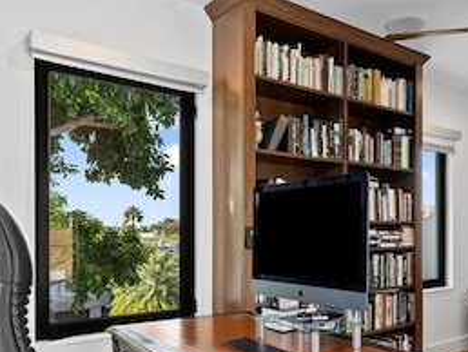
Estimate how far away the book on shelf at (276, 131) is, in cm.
302.0
